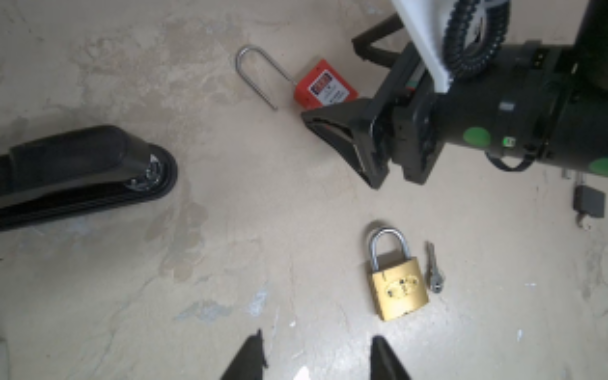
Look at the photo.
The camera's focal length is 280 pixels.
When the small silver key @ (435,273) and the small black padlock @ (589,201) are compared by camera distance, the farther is the small black padlock.
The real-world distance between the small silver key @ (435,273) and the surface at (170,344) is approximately two hundred thirty-one millimetres.
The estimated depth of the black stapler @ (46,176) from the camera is one hundred sixty-five millimetres.
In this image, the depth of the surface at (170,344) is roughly two hundred eleven millimetres.
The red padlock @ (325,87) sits two hundred forty-seven millimetres from the camera.
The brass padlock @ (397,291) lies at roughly two hundred thirty-three millimetres from the camera.
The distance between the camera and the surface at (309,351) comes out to two hundred twenty-eight millimetres.
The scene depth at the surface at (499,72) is one hundred thirty-nine millimetres.
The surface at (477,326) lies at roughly two hundred sixty millimetres from the camera.
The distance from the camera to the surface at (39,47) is two hundred twenty-nine millimetres.
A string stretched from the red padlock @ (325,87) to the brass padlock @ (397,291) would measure one hundred seventy-eight millimetres.
